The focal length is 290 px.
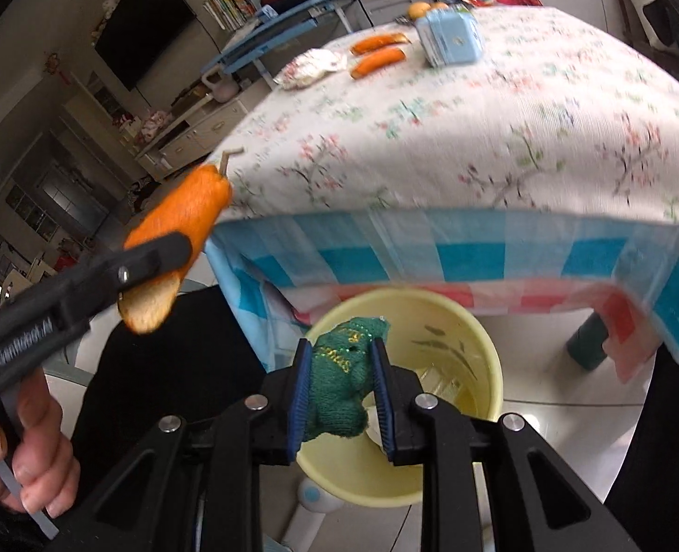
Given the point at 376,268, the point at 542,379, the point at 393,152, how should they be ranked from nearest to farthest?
the point at 393,152 < the point at 376,268 < the point at 542,379

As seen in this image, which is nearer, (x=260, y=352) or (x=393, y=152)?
(x=393, y=152)

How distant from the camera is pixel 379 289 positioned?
29.7 centimetres

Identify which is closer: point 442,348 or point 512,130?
point 512,130

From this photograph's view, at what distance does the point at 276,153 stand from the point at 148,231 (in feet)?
0.360

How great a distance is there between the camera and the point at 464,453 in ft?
0.181

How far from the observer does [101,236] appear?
3034 millimetres

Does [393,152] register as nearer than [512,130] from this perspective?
No

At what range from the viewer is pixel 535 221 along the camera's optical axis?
0.155 m

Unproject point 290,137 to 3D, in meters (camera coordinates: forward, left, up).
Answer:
(0.195, 0.037, 0.103)

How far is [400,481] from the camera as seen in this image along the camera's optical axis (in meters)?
0.246

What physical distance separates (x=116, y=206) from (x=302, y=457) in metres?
4.802

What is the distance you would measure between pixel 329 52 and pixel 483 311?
0.371m

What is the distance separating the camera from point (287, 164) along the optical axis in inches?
7.24

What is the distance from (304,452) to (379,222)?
0.736 feet

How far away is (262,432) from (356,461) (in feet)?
0.997

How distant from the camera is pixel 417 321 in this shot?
1.076ft

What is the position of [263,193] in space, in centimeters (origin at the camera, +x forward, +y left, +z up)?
(20.9, 5.8, 6.3)

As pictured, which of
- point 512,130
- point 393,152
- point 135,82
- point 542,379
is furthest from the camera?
point 135,82

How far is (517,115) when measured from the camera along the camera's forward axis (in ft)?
0.353

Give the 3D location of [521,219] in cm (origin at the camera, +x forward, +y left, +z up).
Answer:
(15.8, -11.9, 3.7)

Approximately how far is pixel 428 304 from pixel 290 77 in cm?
31.8

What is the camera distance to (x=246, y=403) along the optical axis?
3.00 inches
